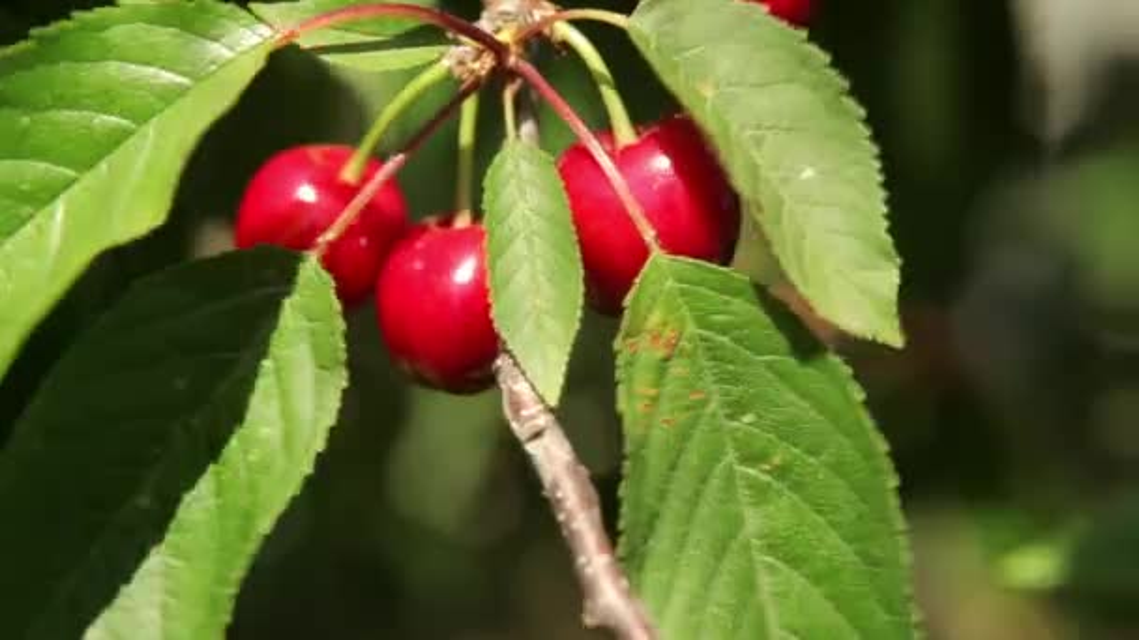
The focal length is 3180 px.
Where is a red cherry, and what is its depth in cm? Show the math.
Location: (662, 199)
Edge pixels: (581, 251), (716, 161)
Apparent size = √((716 - 581)² + (251 - 161)²) = 162 px
True size ≈ 2.0 cm
Depth = focal length · true size / apparent size = 3180 · 2.0 / 162 = 39.3 cm
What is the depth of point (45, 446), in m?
0.373
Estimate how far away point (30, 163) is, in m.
0.363
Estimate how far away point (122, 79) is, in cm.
36.8
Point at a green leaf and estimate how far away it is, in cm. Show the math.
Location: (532, 264)
Edge pixels: (517, 141), (551, 405)
Apparent size = √((551 - 517)² + (405 - 141)²) = 266 px
True size ≈ 3.1 cm
Depth = focal length · true size / apparent size = 3180 · 3.1 / 266 = 37.1 cm
